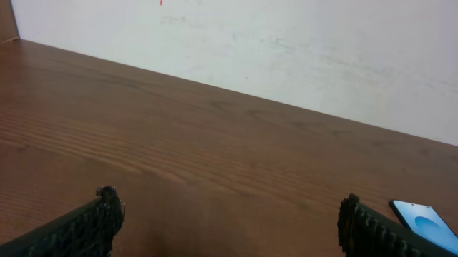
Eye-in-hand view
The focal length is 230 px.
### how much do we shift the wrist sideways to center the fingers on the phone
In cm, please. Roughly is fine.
29cm to the right

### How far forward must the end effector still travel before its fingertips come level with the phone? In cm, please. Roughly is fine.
19cm

